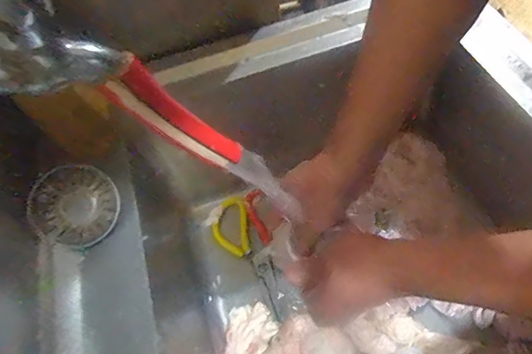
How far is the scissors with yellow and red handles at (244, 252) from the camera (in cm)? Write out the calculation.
Edges: (240, 195), (276, 320)
Real span ≈ 18.6 cm
Span in pixels = sqrt((276 - 240)^2 + (320 - 195)^2) = 130 px
Focal length ≈ 430 px
Depth = focal length * real span / span in pixels = 430 * 18.6 / 130 = 61.5 cm
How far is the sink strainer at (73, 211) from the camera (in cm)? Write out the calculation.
Edges: (26, 206), (120, 206)
Real span ≈ 8.8 cm
Span in pixels = 120 - 26 = 94 px
Depth = focal length * real span / span in pixels = 430 * 8.8 / 94 = 40.3 cm
